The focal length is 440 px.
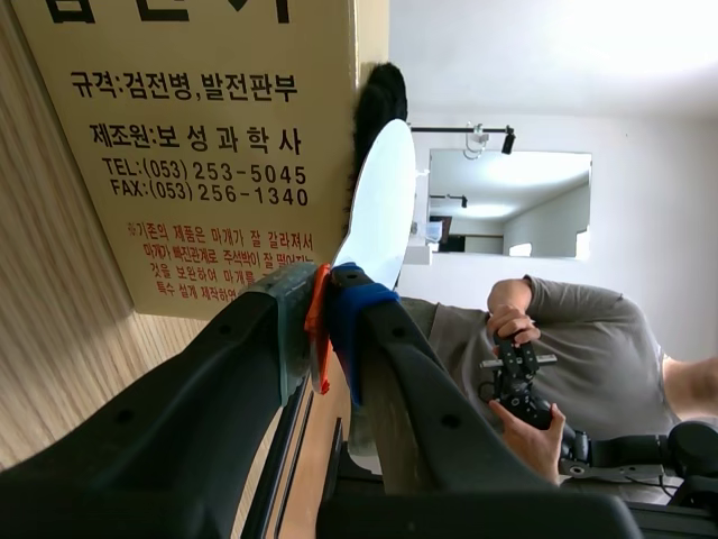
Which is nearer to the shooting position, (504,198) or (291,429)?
(291,429)

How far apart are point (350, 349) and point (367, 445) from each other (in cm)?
97.7

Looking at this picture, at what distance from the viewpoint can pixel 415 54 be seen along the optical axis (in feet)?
6.061

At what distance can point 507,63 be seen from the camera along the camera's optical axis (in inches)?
73.51

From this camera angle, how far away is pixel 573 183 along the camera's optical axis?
8.212 ft

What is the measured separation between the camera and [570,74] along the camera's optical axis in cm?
191.3

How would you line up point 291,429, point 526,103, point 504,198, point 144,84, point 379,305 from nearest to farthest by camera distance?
point 379,305 → point 144,84 → point 291,429 → point 526,103 → point 504,198

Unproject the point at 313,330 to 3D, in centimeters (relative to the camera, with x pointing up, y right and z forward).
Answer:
(-1.6, -1.3, 10.9)

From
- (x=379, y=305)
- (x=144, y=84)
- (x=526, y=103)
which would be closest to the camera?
(x=379, y=305)

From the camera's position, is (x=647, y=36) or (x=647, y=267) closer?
(x=647, y=36)

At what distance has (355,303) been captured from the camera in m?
0.099

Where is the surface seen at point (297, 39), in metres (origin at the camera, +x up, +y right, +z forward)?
(0.062, -0.019, 0.120)

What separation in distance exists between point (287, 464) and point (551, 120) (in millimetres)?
2386

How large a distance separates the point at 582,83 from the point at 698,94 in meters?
0.545

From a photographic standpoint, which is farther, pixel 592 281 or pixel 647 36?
pixel 592 281

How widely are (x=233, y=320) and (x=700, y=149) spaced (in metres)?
2.818

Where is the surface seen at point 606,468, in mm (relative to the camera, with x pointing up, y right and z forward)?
(-366, 437, 788)

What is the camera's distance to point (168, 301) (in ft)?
0.609

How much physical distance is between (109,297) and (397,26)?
5.805 feet

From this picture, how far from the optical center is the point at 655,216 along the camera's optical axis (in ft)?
7.387

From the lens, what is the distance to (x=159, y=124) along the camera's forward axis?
14.0 centimetres

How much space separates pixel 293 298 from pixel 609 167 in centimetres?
260.0

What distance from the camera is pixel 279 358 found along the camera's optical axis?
3.92 inches
